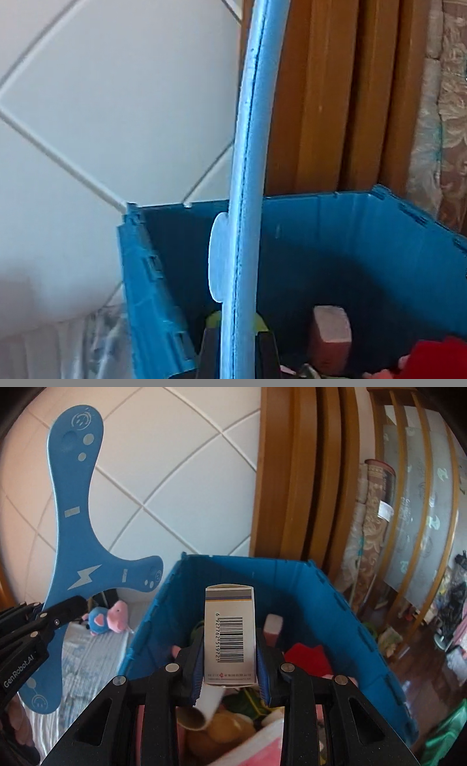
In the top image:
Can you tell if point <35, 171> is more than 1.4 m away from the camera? no
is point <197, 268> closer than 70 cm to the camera yes
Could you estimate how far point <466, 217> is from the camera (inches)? 48.4 in
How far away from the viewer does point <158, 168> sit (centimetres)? 74.3 cm
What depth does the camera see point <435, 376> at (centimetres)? 36.6 cm
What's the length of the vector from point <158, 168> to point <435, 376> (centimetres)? 57.6 cm
